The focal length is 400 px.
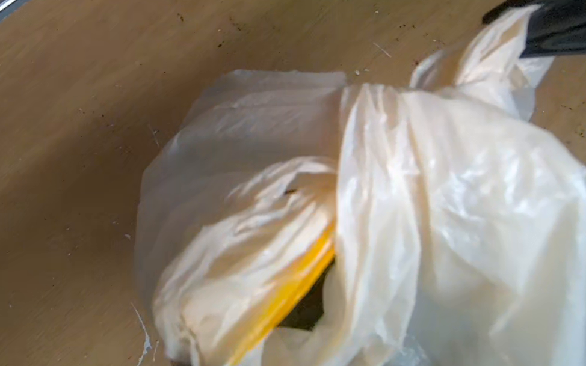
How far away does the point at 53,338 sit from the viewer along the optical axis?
0.359m

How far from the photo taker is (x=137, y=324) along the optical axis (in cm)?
37.2

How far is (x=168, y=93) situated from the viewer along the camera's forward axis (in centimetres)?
44.7

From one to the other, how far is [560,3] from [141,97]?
1.322 feet

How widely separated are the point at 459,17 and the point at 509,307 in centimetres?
47.0

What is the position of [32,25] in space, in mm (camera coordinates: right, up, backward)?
(-345, 196, -459)

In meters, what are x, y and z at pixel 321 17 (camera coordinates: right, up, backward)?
(0.032, 0.190, -0.499)

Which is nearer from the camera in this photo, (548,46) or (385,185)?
(385,185)

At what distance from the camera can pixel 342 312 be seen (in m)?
0.103

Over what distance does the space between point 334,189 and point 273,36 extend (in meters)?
0.418

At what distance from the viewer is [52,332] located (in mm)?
360

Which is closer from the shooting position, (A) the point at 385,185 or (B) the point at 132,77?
(A) the point at 385,185

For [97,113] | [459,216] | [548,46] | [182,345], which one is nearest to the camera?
[182,345]

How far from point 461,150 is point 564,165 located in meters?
0.033

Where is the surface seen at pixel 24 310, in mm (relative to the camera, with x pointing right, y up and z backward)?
(-262, -120, -361)

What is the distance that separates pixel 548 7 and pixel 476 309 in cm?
8.0

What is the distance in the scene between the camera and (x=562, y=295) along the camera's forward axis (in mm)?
119

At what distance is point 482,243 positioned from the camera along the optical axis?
0.113 metres

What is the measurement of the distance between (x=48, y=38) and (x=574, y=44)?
525 mm

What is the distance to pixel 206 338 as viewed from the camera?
85 mm

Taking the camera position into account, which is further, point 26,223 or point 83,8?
point 83,8

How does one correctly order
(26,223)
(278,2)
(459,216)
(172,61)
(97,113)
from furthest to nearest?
(278,2), (172,61), (97,113), (26,223), (459,216)

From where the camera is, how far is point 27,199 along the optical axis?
0.391 m
